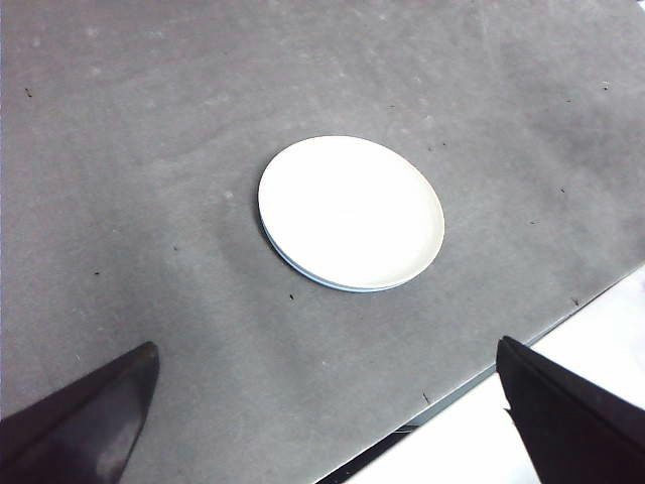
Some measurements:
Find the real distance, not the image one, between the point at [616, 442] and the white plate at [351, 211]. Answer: 43.9 centimetres
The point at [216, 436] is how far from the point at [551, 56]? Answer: 73.9 centimetres
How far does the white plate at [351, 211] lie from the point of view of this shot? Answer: 51.0 centimetres
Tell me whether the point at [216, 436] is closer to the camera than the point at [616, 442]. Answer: No
